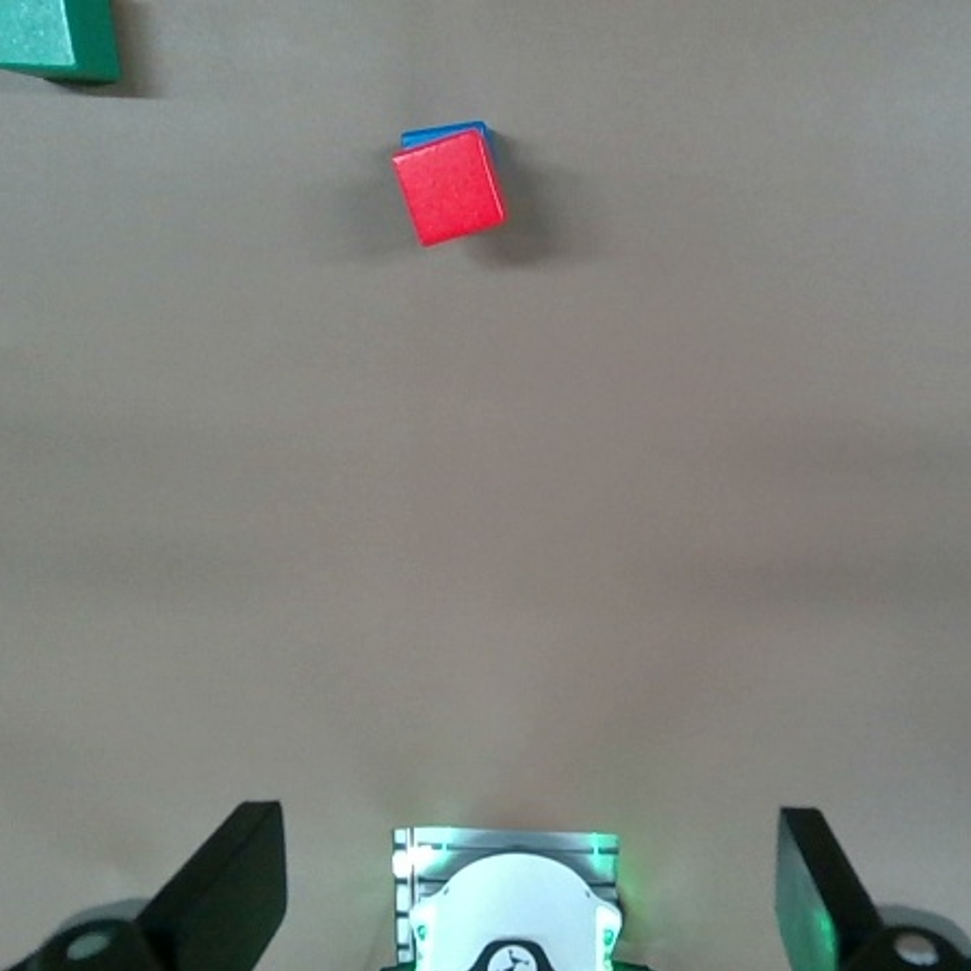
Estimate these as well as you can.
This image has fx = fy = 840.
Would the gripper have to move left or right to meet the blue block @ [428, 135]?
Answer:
To reach the blue block @ [428, 135], the hand has to go left.
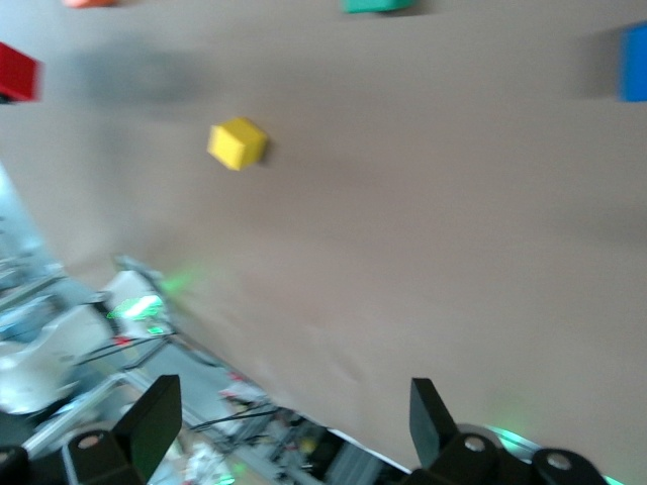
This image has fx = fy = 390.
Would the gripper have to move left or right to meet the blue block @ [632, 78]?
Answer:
To reach the blue block @ [632, 78], the hand has to go right.
